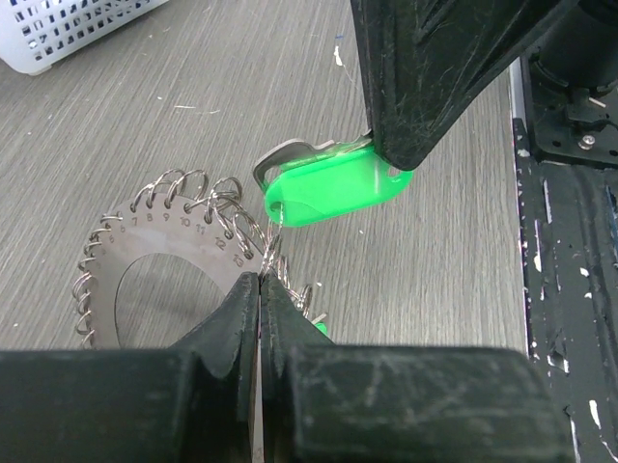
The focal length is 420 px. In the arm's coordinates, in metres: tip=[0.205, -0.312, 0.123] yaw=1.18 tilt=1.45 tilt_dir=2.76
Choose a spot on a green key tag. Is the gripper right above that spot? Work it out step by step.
Green key tag: pixel (335, 180)
Going straight down, the gripper lands at: (268, 366)
Gap right in the picture ≈ 0.025 m
Gap up in the picture ≈ 0.016 m
Picture right, in the arm's axes = (cos(yaw), sin(yaw)) = (cos(1.18), sin(1.18)) = (0.381, 0.925)
Picture up, in the arm's axes = (-sin(yaw), cos(yaw)) = (-0.925, 0.381)
Move = gap right × picture right + gap up × picture up = 0.025 × (0.381, 0.925) + 0.016 × (-0.925, 0.381) = (-0.005, 0.029) m
New position = tip + move = (0.205, -0.312) + (-0.005, 0.029) = (0.200, -0.283) m
Distance to move = √((-0.005)² + 0.029²) = 0.029 m
Lined up (within 0.02 m)? 0.029 ≥ 0.02, so no
